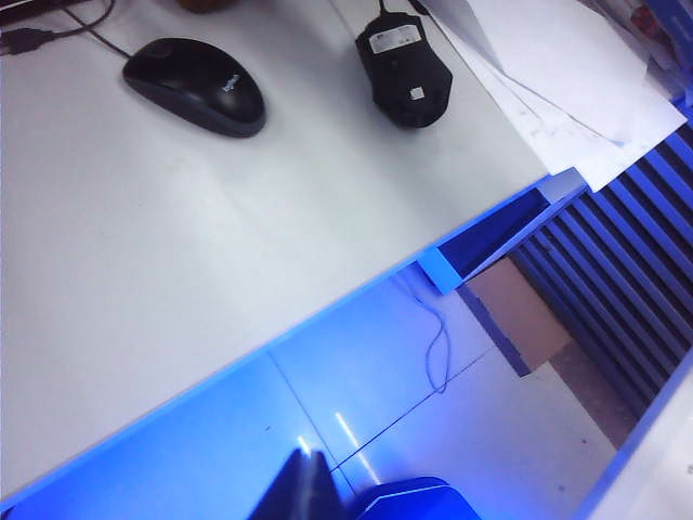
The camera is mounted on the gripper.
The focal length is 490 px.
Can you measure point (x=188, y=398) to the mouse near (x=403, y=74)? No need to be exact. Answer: Approx. 310 millimeters
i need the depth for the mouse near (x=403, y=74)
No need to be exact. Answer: Approx. 426 millimeters
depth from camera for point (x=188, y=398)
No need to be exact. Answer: Approx. 312 millimeters
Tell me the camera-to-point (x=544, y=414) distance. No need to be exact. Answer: Approx. 1225 millimeters
